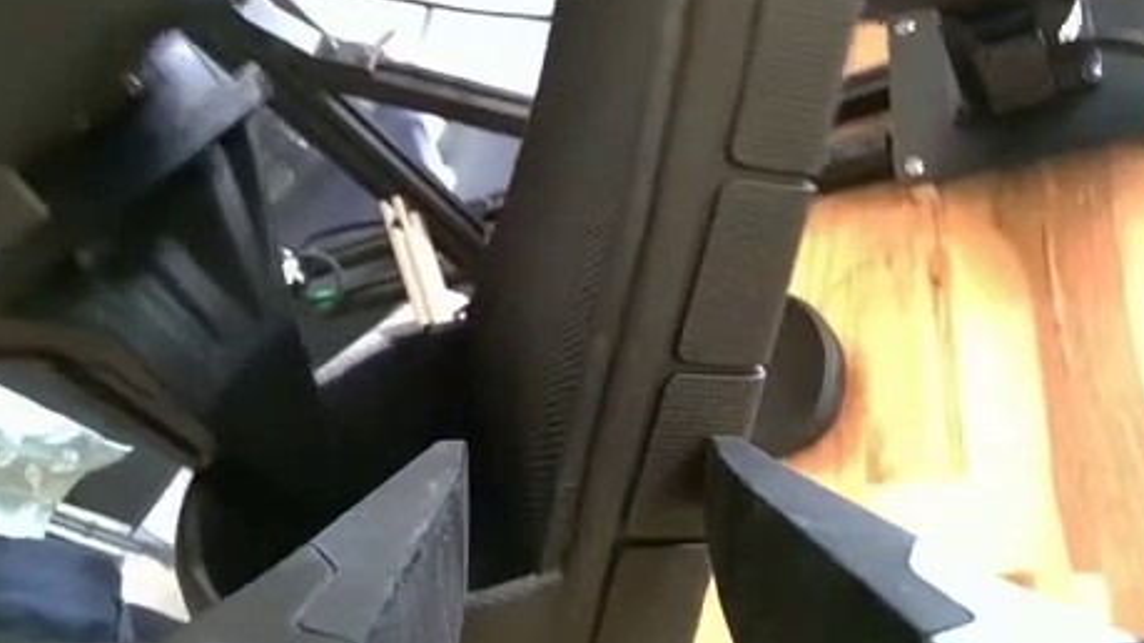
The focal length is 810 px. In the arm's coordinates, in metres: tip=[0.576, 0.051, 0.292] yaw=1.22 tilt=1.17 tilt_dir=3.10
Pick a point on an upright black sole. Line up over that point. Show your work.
Upright black sole: pixel (669, 235)
Where the gripper would land: (598, 473)
Error right in the image ≈ 0.023 m
Error up in the image ≈ 0.016 m
Image right, in the arm's axes = (cos(yaw), sin(yaw)) = (cos(1.22), sin(1.22)) = (0.344, 0.939)
Image up, in the arm's axes = (-sin(yaw), cos(yaw)) = (-0.939, 0.344)
Move = error right * image right + error up * image up = 0.023 * (0.344, 0.939) + 0.016 * (-0.939, 0.344) = (-0.007, 0.027) m
New position = tip + move = (0.576, 0.051) + (-0.007, 0.027) = (0.569, 0.078) m
Distance to move = sqrt((-0.007)^2 + 0.027^2) = 0.028 m
Lined up to begin with (within 0.02 m)? 0.028 >= 0.02, so no
